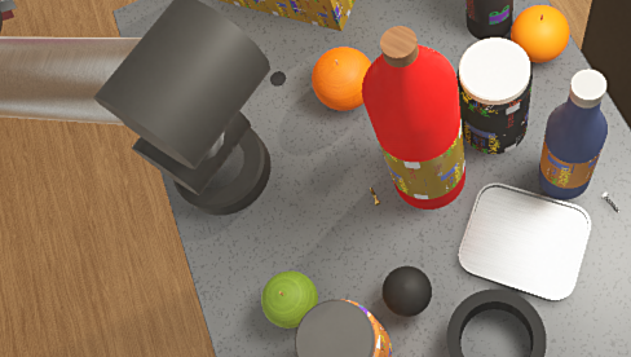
What's the straight distance from the jar at (343, 347) over to the bottle at (574, 139)? Measure in mm. A rough figure will do. Digits only.
301
Find the distance between the ball at (406, 291) and the spot at pixel (523, 261). Measure in mm. A rough figure will do. Digits only.
144
So how far away from us is the bottle at (574, 139) in this picture? Measure in mm. A rough figure will do. Digits only.
656
which is nearer, the spot at pixel (133, 346) or the spot at pixel (305, 49)
spot at pixel (305, 49)
